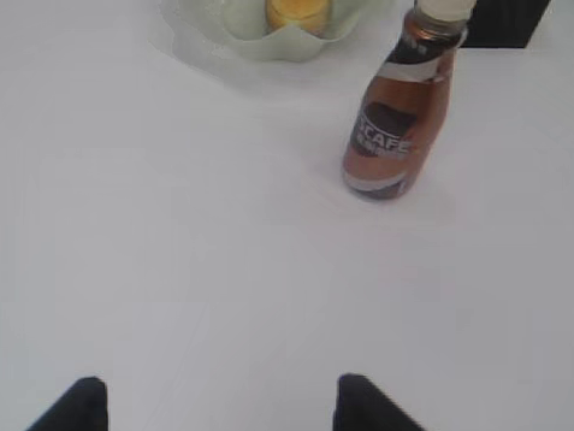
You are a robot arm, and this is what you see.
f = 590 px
Q1. What depth would a depth sensor at the camera report for the coffee bottle located at [401, 105] in cm? Answer in a sentence.
A1. It's 37.5 cm away.

Q2. The coffee bottle located at [401, 105] width in cm? Answer in a sentence.
A2. My estimate is 5.3 cm.

